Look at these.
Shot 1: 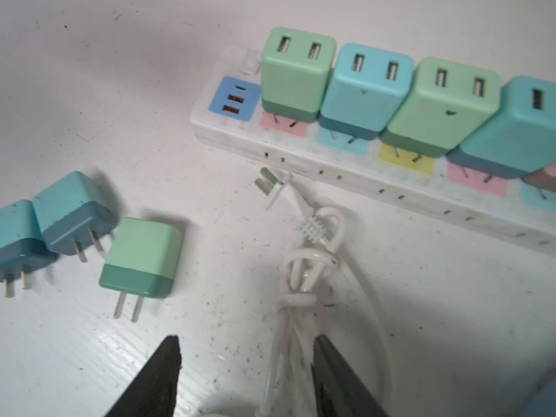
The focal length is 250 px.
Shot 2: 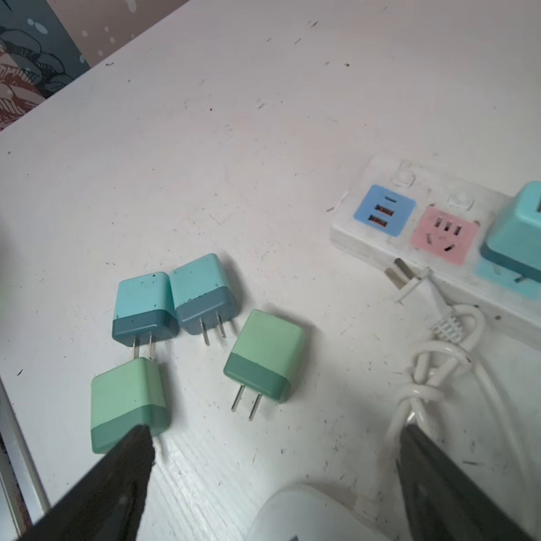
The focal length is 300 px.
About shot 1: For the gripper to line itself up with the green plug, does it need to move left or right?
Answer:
left
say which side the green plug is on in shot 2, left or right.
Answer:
left
